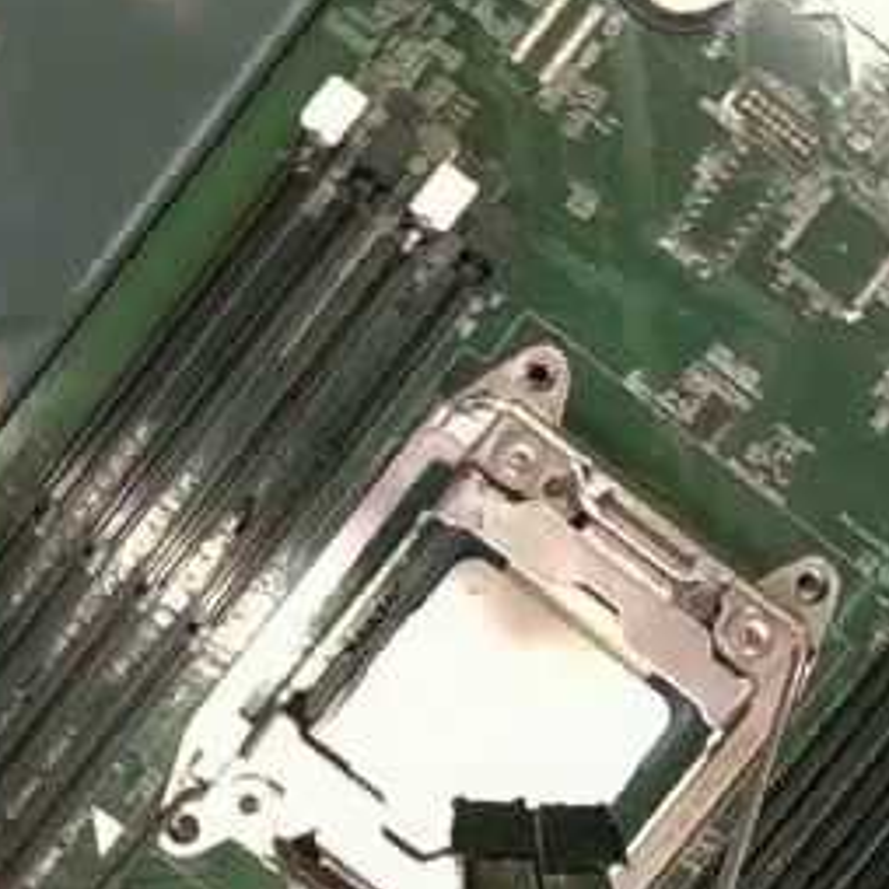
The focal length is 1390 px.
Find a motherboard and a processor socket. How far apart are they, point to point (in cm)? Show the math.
Motherboard: at (691, 365), depth: about 22.6 cm
Processor socket: at (505, 631), depth: about 21.9 cm
Gap across the image: about 5.2 cm
Depth gap = 22.6 - 21.9 = 0.7 cm
Total distance = sqrt(gap across the image^2 + depth gap^2) = sqrt(5.2^2 + 0.7^2) = 5.2 cm
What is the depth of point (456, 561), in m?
0.220
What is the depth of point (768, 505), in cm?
22.7
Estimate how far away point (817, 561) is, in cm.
22.7
